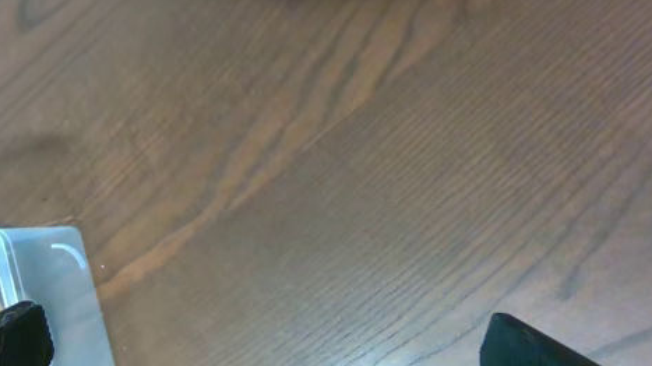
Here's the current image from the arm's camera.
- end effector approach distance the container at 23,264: 18.3 centimetres.
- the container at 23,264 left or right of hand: Left.
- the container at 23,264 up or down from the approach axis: Down.
